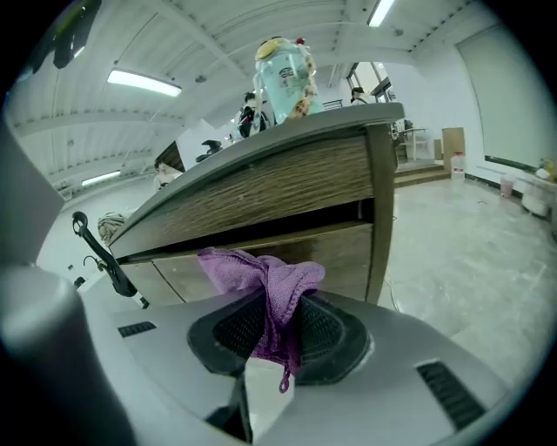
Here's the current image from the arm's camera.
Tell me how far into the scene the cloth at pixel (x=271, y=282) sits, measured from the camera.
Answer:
Roughly 100 mm.
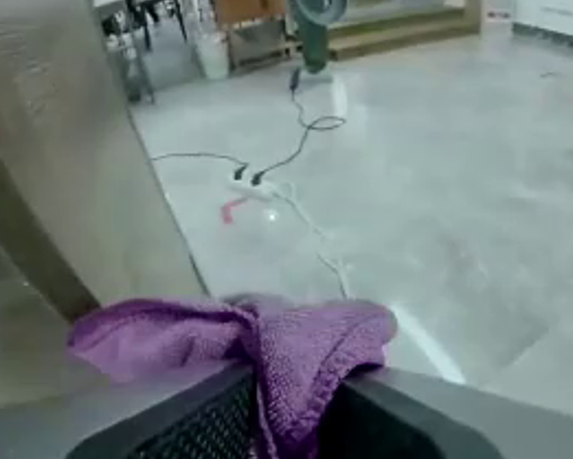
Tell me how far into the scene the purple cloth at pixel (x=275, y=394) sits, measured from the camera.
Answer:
Roughly 99 mm.
